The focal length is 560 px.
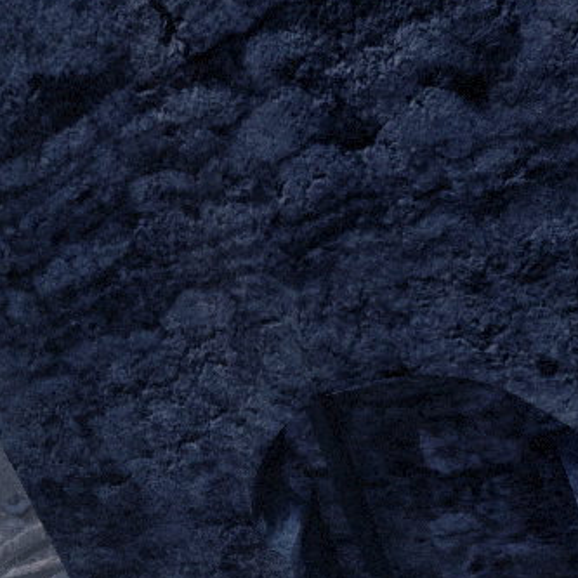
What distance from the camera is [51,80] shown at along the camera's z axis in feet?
6.02

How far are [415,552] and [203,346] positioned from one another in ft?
5.66

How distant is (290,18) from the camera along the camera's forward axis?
163 cm

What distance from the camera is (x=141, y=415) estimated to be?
2100 millimetres

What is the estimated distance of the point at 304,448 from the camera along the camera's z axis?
2579mm

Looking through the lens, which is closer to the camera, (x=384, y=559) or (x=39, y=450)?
(x=39, y=450)

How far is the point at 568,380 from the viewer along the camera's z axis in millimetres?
1711

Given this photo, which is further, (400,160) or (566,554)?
(566,554)

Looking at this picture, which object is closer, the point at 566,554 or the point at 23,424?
the point at 23,424

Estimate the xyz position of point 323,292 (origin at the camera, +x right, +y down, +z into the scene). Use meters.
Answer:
(0.10, 0.02, 1.81)

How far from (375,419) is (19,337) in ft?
5.48

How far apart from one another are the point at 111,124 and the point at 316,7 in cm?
72

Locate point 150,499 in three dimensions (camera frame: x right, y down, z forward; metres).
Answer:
(-0.58, 0.88, 2.20)

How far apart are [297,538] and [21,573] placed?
344 centimetres

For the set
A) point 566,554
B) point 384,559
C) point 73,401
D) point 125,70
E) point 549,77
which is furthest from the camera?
point 384,559

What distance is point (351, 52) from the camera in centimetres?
162

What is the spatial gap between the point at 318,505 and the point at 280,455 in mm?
319

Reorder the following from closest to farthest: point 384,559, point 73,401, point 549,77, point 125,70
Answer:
point 549,77
point 125,70
point 73,401
point 384,559

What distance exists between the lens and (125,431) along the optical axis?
2136 millimetres

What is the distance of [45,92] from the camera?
1.85 metres

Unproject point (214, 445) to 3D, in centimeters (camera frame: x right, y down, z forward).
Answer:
(-29, 60, 205)

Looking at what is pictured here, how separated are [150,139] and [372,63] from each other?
2.32 feet

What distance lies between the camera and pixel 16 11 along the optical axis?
1.80 meters
